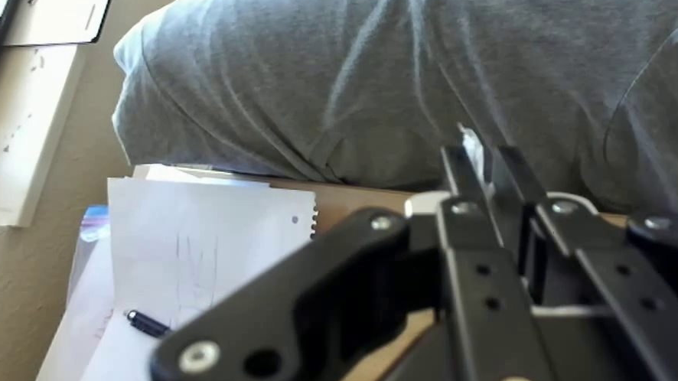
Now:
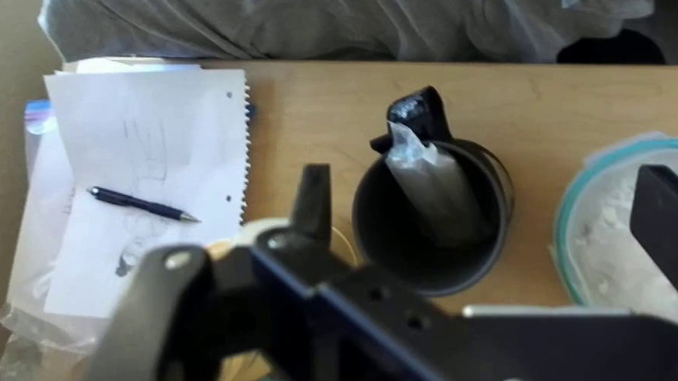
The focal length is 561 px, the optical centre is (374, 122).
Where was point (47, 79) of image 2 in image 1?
[110, 181]
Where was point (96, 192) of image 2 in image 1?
[133, 317]
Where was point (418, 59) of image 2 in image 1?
hidden
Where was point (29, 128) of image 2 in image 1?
[82, 234]
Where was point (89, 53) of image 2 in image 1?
[155, 157]
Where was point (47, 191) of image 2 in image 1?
[84, 307]
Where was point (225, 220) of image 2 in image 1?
hidden
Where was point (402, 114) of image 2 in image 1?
hidden
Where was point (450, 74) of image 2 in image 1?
hidden
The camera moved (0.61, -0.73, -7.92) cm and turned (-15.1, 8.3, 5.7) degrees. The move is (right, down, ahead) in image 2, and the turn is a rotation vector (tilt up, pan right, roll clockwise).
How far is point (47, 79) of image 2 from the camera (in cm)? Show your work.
In image 1: (110, 181)
Lens distortion: small
Corrected for the turn = (110, 181) rotated by (15.1, -8.3, -5.7) degrees = (3, 64)
Shift in x = 3 − 47 = -44 px
Pixels from centre = 3 − 374 = -371 px
Depth = (focal length × move right − pixels from centre × move ahead) / shift = (561 × 0.61 − (-371) × (-7.92)) / (-44) = (342.21 − 2938.32) / (-44) = -2596.11 / (-44) = 59.0 cm
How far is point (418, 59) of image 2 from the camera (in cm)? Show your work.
In image 1: hidden, so can't triangulate
Depth ≈ 56.1 cm
